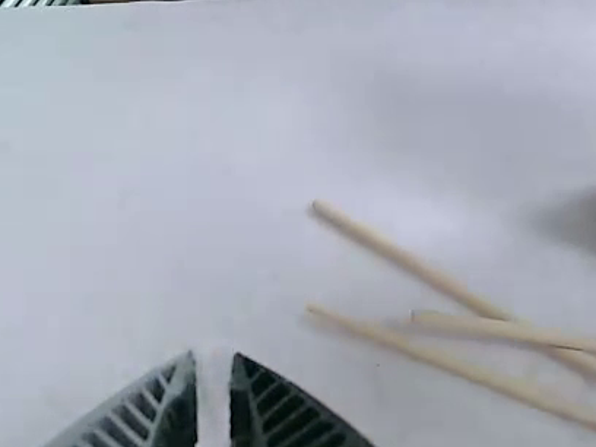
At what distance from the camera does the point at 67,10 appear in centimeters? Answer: 44.7cm.
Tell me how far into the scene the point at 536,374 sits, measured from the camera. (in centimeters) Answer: 22.9cm.
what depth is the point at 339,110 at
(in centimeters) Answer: 34.2cm.
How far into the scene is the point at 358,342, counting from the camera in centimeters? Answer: 24.0cm.
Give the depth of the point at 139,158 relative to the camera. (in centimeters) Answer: 32.3cm.
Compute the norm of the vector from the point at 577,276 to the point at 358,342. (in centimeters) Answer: 8.7cm.
